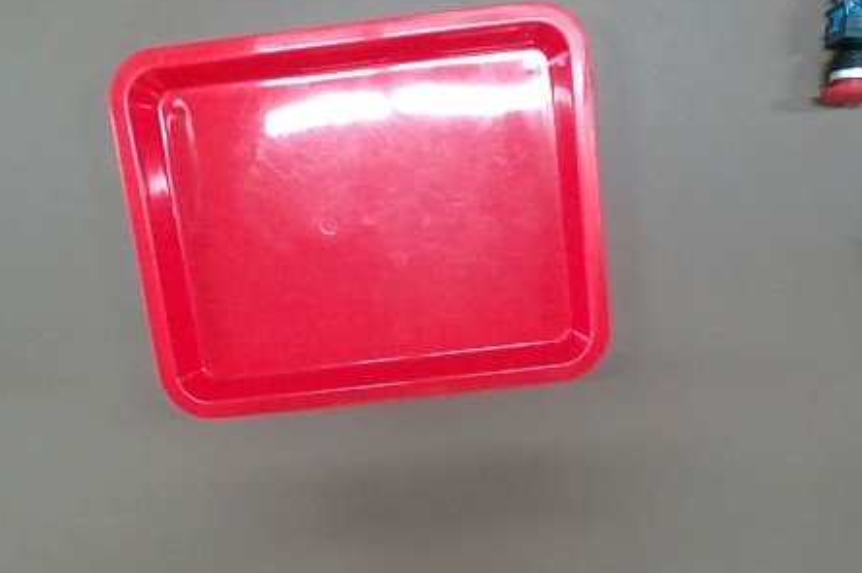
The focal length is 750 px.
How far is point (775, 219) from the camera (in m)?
0.555
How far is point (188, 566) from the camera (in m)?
0.609
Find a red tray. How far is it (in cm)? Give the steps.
Pixel: (367, 215)
Opposite edges: (135, 238), (597, 185)
Span in pixels = sqrt((597 - 135)^2 + (238 - 185)^2) = 465 px
Real span: about 32.9 cm
Distance = focal length * real span / span in pixels = 750 * 32.9 / 465 = 53.1 cm
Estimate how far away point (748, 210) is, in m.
0.554
